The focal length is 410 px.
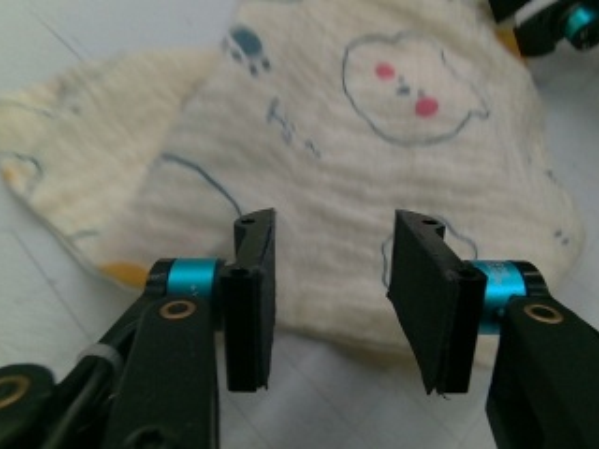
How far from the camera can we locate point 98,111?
0.557ft

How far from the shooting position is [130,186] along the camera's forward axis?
0.15 metres

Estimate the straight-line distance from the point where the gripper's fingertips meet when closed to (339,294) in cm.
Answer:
1.5

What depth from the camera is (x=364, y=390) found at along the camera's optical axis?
12.1 cm

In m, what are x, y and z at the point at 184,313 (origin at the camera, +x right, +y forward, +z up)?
(-0.019, 0.068, -0.015)

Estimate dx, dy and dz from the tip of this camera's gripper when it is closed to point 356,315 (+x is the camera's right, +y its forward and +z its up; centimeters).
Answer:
(0.8, 0.8, -2.0)

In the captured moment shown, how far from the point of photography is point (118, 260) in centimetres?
11.4

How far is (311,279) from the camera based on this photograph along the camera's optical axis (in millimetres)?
122

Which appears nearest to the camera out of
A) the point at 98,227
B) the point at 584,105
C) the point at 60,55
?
the point at 98,227

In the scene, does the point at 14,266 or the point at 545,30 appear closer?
the point at 14,266

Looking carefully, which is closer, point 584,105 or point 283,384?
point 283,384

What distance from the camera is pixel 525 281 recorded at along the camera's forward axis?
0.08 m

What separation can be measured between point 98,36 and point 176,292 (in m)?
0.18

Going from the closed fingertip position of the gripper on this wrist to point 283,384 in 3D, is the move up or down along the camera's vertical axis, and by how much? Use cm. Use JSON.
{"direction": "down", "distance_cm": 4.0}

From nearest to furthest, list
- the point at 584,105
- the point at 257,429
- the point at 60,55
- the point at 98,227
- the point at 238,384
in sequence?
the point at 238,384 < the point at 257,429 < the point at 98,227 < the point at 60,55 < the point at 584,105

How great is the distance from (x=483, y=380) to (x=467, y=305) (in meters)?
0.06

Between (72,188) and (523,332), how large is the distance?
149mm

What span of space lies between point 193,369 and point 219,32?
0.661ft

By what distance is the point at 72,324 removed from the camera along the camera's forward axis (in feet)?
0.40

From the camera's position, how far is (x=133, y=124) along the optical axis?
168 mm

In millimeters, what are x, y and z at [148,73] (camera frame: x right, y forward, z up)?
(-64, 172, 64)

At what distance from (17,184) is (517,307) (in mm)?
162

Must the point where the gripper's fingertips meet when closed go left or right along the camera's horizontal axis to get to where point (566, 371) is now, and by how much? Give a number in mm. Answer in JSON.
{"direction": "right", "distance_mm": 28}

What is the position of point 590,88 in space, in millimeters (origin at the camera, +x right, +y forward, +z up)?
(164, 228, 77)

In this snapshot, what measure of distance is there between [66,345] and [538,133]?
212 millimetres

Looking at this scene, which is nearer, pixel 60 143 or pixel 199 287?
pixel 199 287

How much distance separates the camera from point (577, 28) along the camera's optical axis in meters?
0.20
